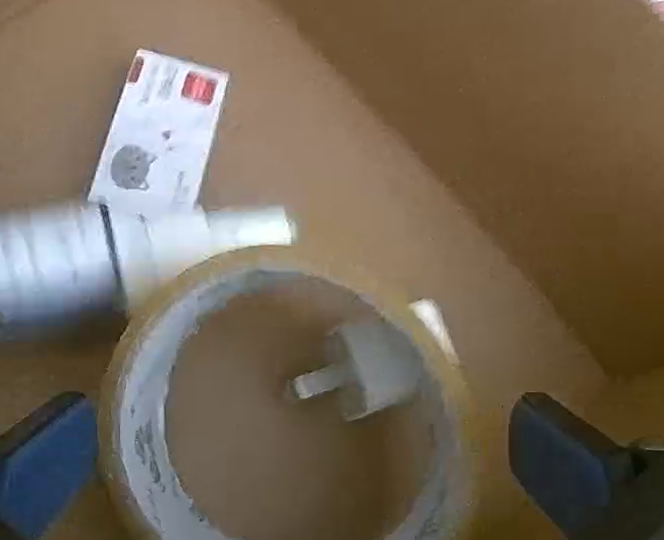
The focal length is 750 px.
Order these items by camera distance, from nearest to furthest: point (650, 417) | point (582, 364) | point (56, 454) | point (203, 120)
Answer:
point (56, 454) < point (650, 417) < point (203, 120) < point (582, 364)

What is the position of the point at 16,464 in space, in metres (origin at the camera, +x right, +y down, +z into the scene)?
(-0.042, 0.027, 0.094)

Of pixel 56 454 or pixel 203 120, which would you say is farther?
pixel 203 120

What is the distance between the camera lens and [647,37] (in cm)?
15.9

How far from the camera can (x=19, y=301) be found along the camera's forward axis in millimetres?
161

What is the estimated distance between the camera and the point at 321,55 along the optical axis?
0.254 m

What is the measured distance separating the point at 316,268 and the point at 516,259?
4.78 inches

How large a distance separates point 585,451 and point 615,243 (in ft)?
0.389

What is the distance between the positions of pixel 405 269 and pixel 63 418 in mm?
145

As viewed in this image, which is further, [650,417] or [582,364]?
[582,364]

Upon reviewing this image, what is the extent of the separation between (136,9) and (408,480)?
6.87 inches

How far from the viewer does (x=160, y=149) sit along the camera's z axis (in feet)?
0.690

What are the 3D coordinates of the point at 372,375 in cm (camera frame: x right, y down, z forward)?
(1.0, 2.7, 19.3)

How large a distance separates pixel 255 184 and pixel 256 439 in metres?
0.078

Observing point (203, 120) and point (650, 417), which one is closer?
point (650, 417)

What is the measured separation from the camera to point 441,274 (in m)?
0.242

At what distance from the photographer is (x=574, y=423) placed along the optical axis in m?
0.111

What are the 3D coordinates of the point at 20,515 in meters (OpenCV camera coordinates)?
(-0.042, 0.034, 0.095)

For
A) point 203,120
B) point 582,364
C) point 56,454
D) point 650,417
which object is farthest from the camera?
point 582,364

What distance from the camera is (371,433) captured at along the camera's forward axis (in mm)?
218

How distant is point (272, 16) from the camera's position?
25.5cm

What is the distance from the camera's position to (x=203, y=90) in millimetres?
220
